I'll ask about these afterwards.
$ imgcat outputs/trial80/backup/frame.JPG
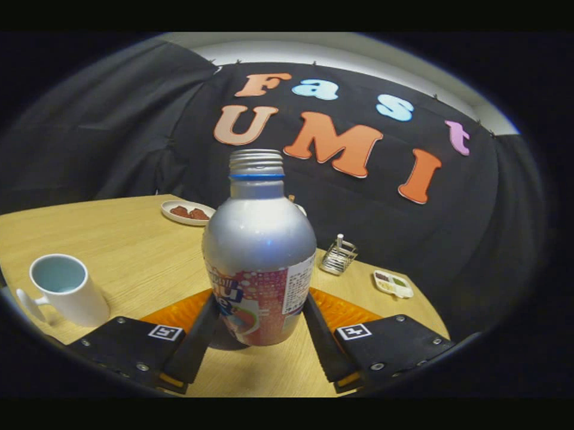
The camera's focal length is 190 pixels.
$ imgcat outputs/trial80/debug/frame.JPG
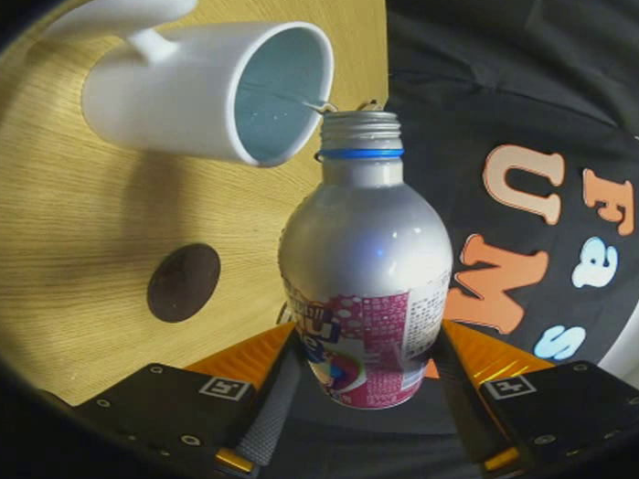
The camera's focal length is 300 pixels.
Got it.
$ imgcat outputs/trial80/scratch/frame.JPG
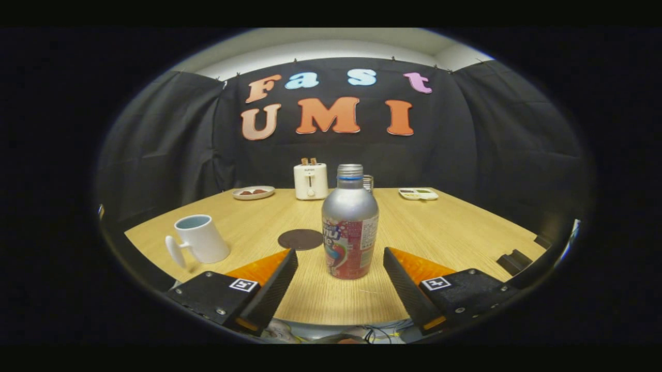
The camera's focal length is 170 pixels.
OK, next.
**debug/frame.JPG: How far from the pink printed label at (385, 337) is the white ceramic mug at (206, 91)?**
approx. 4.2 inches

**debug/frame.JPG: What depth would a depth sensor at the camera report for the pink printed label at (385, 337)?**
approx. 3.9 inches

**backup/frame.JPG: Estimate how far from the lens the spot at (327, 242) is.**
approx. 32.7 inches

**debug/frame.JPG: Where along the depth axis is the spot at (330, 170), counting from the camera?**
approx. 3.8 inches

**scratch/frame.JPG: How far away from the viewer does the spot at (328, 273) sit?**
approx. 8.9 inches

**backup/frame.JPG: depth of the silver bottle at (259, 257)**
approx. 3.4 inches

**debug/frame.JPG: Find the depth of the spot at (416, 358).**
approx. 4.4 inches

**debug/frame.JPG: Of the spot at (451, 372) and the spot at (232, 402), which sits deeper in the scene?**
the spot at (451, 372)

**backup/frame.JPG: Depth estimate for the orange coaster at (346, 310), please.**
approx. 4.1 inches

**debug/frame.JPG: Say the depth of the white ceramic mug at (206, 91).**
approx. 2.7 inches

